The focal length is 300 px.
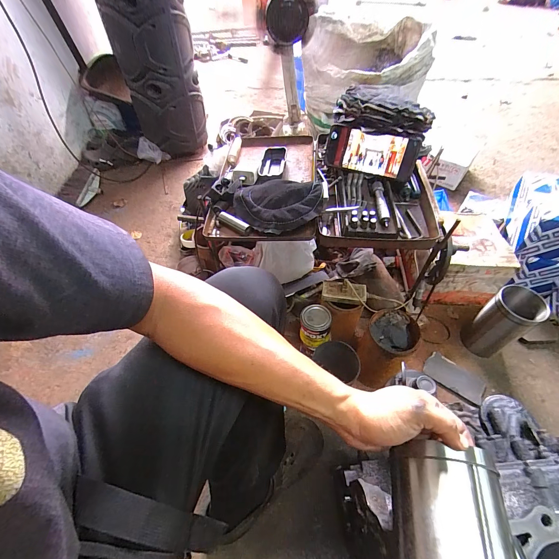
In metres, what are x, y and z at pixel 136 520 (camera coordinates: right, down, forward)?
(-0.132, 0.224, 0.276)

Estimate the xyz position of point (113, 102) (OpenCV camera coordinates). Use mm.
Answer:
(-740, -788, 1328)

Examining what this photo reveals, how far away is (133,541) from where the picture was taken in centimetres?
27.0

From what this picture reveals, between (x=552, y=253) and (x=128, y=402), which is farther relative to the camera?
(x=552, y=253)

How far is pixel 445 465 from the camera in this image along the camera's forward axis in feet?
0.890

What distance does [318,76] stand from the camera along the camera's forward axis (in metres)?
0.810

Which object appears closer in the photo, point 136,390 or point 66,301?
point 66,301

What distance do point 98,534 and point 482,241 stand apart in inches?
36.02

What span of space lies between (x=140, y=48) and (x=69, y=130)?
1.729ft

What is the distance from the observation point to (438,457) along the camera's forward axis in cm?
27.6

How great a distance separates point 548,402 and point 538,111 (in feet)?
5.379

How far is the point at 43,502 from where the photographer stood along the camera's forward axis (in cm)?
20.0

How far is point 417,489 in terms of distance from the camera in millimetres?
272

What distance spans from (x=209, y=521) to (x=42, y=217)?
358mm

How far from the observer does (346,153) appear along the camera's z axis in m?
0.577

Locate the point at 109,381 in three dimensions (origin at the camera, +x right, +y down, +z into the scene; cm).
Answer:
(-20.6, 12.3, 36.1)

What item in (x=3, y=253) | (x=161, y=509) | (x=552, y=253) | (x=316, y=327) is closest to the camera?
(x=3, y=253)

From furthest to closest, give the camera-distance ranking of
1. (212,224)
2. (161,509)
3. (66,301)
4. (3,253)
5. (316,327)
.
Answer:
(316,327)
(212,224)
(161,509)
(66,301)
(3,253)

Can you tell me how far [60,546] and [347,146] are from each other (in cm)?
64.1

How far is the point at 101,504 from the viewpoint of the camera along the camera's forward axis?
272 mm

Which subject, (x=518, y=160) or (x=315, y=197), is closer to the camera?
(x=315, y=197)

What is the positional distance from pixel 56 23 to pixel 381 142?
147.7cm

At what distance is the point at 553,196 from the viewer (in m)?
0.777
